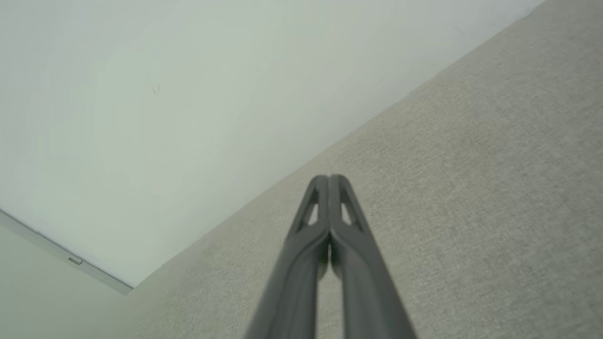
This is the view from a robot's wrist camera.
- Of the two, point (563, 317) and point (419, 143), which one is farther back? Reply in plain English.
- That's point (419, 143).
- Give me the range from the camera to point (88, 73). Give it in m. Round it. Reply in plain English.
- Roughly 0.69 metres from the viewpoint.
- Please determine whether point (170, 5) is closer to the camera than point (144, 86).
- Yes.
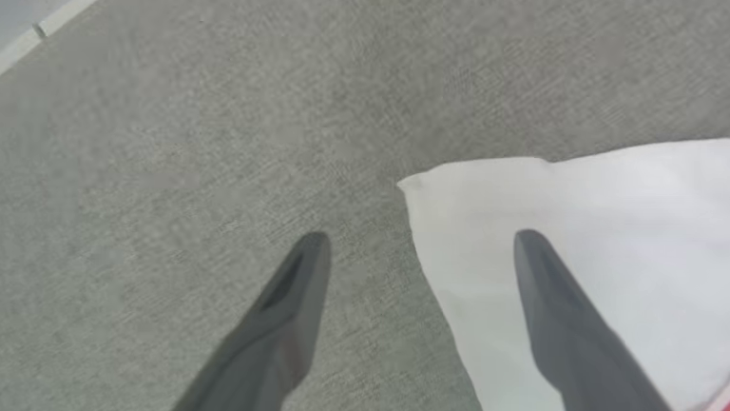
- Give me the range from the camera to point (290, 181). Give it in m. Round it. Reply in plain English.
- Roughly 0.17 metres from the viewpoint.
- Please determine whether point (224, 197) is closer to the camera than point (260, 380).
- No.
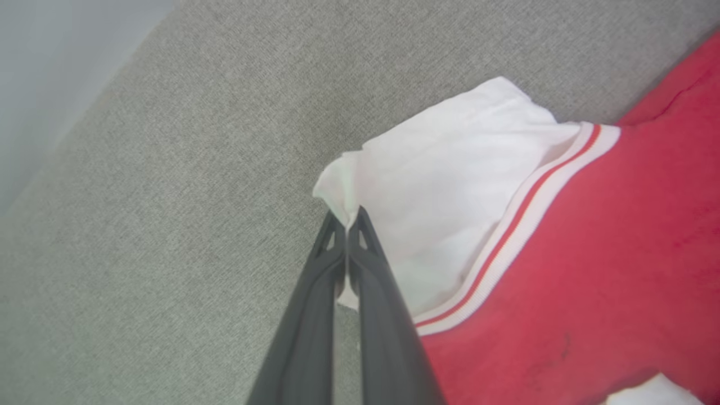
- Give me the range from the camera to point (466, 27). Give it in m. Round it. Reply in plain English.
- Roughly 0.14 metres from the viewpoint.
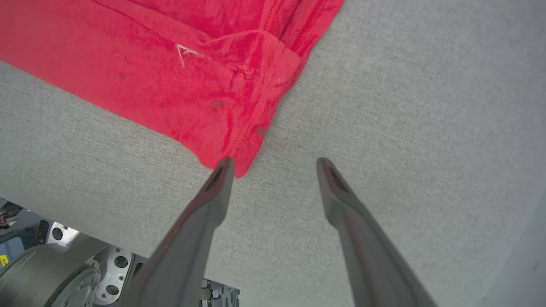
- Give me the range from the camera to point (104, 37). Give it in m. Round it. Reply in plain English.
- Roughly 0.15 metres from the viewpoint.
